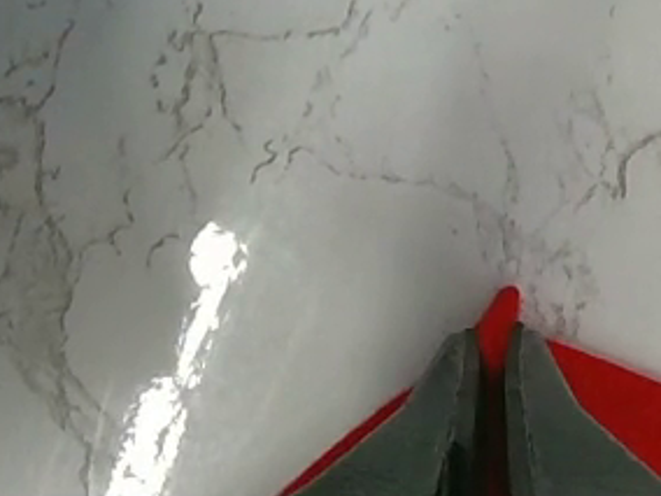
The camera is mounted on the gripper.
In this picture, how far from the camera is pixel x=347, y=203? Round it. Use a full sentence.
From the viewpoint of this photo, pixel x=347, y=203 is 0.15 m away.
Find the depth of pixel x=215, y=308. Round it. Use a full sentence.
From where the picture was taken, pixel x=215, y=308 is about 0.16 m away.
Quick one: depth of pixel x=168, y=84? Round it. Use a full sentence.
The distance from the camera to pixel x=168, y=84 is 0.15 m.
